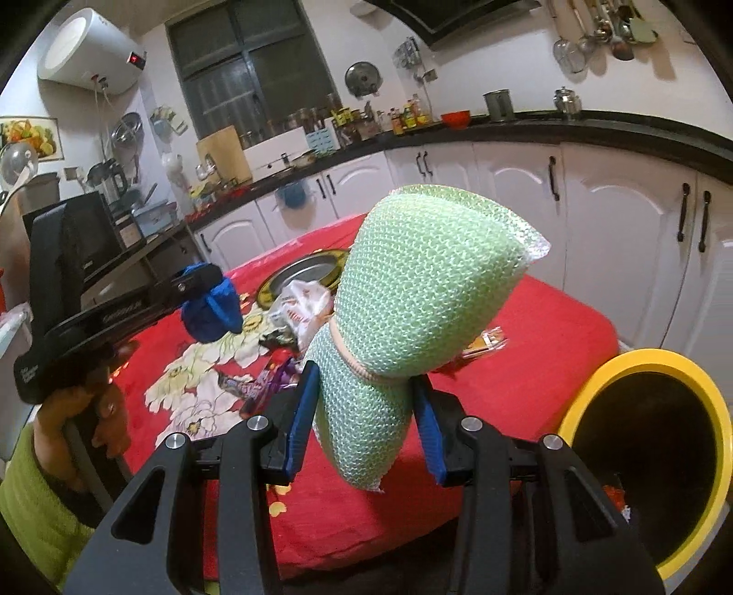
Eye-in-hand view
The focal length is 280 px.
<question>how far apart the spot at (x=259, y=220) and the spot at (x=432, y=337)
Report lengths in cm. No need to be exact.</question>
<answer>164</answer>
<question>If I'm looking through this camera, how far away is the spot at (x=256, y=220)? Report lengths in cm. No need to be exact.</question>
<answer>151</answer>
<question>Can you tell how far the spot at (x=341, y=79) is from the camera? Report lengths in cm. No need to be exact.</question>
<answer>171</answer>
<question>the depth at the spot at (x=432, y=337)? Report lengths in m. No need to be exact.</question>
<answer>0.08</answer>
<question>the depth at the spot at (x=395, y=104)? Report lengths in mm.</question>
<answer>1854</answer>
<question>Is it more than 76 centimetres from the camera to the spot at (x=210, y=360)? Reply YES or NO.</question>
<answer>NO.</answer>
